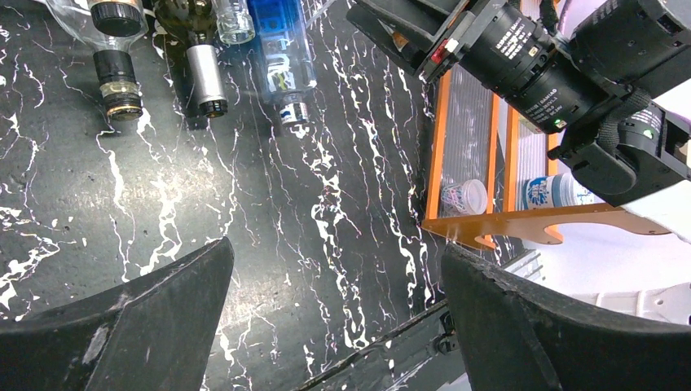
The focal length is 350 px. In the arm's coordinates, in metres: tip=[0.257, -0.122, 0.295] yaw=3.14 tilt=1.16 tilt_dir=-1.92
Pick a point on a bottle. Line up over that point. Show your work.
Bottle: pixel (108, 46)
Where the gripper would land: (171, 248)
Error right in the picture: about -0.077 m
Error up in the picture: about 0.172 m
Picture right, in the arm's axes = (cos(yaw), sin(yaw)) = (cos(3.14), sin(3.14)) = (-1.000, 0.002)
Picture up, in the arm's axes = (-sin(yaw), cos(yaw)) = (-0.002, -1.000)
Move = error right * picture right + error up * picture up = -0.077 * (-1.000, 0.002) + 0.172 * (-0.002, -1.000) = (0.077, -0.172) m
Target = tip + move = (0.257, -0.122) + (0.077, -0.172) = (0.334, -0.294) m
Length of the move = sqrt(0.077^2 + (-0.172)^2) = 0.188 m
Lined up already (within 0.02 m)? 0.188 >= 0.02, so no
